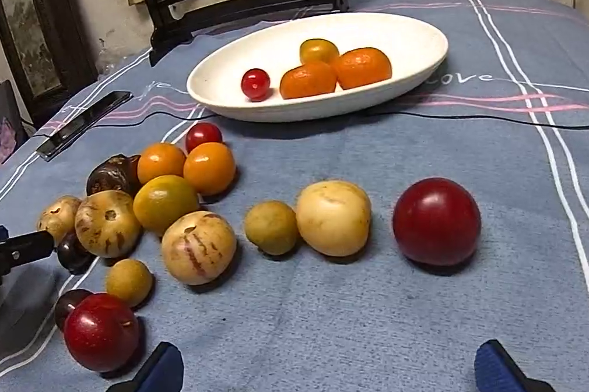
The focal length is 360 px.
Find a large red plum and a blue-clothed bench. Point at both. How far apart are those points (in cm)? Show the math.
Large red plum: pixel (437, 221), depth ≈ 14.3 cm
Blue-clothed bench: pixel (336, 388), depth ≈ 13.3 cm
Gap in the image plane ≈ 7.8 cm
Depth gap = 14.3 - 13.3 = 1.0 cm
Total distance = √(gap in the image plane² + depth gap²) = √(7.8² + 1.0²) = 7.9 cm
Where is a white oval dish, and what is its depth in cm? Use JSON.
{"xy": [218, 73], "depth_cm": 34.9}
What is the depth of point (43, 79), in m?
1.21
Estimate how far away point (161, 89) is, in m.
0.37
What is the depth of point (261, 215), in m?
0.17
